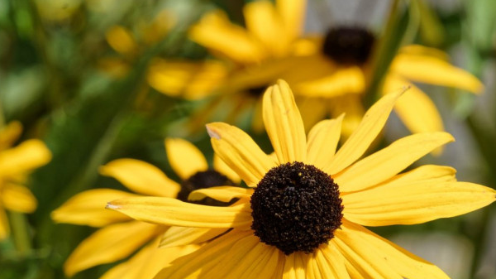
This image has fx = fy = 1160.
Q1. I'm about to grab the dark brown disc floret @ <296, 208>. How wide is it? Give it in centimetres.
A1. 1.8 cm

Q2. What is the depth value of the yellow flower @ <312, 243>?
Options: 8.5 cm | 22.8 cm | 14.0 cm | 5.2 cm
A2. 22.8 cm

